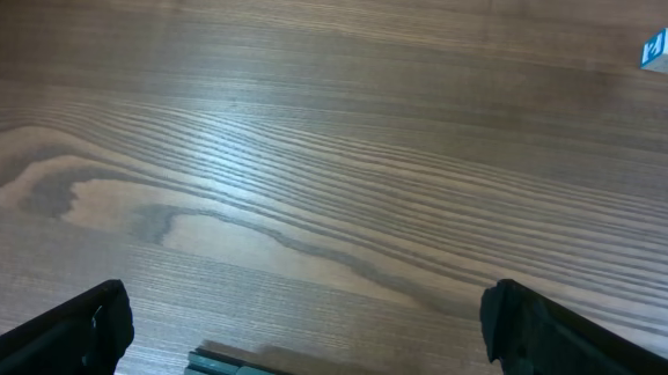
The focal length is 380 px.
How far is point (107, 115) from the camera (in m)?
0.440
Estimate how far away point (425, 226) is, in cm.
36.5
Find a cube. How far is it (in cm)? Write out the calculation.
Pixel: (662, 49)
Edge pixels: (661, 31), (661, 72)
Size in pixels = 72 - 31 = 41 px
Real size: about 3.9 cm
Distance from the camera = focal length * real size / size in pixels = 380 * 3.9 / 41 = 36.1 cm
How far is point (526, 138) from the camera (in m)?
0.374
